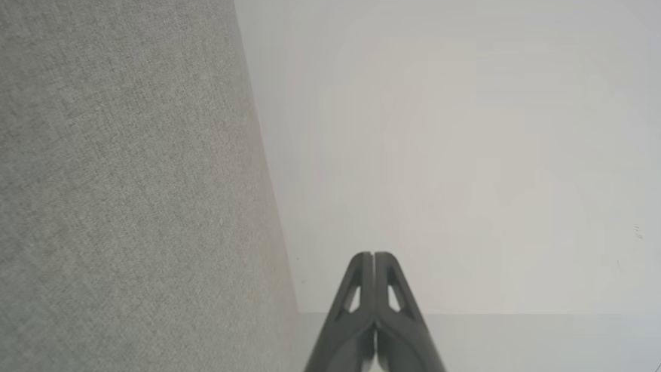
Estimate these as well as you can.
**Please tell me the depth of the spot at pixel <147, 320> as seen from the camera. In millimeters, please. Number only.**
201

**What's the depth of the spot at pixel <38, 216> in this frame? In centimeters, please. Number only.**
14.9

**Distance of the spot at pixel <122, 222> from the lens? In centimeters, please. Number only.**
19.0

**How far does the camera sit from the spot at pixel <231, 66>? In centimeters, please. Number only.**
32.8

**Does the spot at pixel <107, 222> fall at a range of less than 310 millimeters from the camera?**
yes

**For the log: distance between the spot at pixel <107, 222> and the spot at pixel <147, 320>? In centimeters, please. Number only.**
5.7

